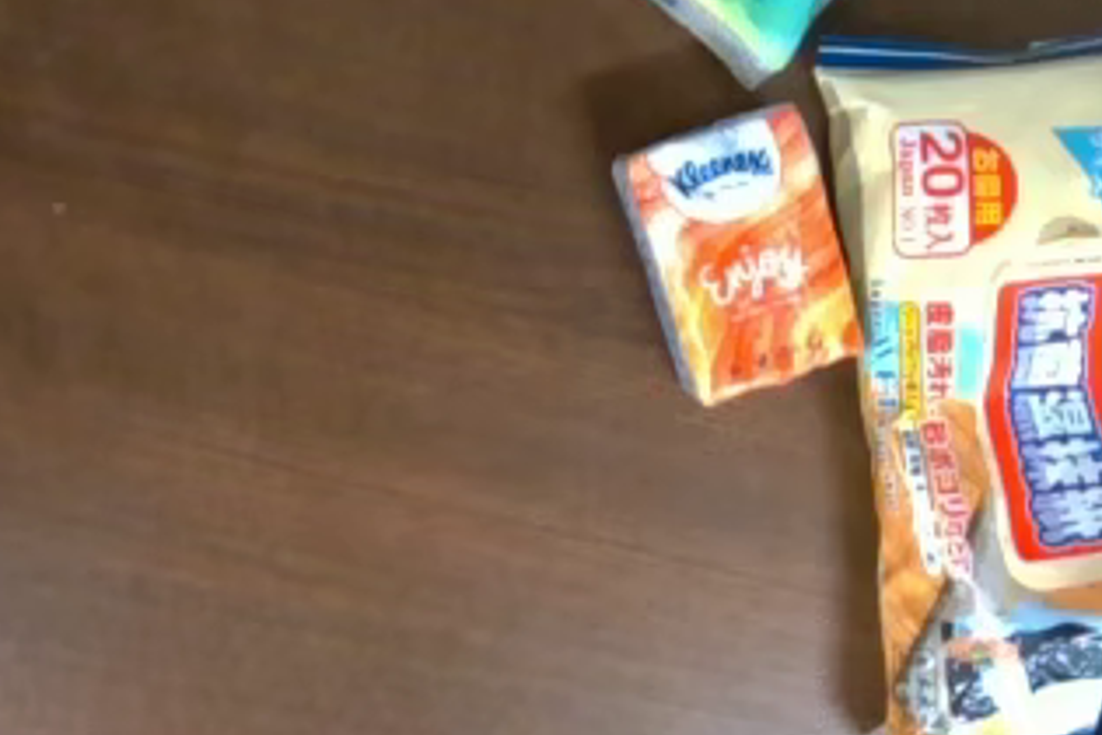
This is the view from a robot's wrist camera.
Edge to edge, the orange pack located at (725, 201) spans 5 cm.
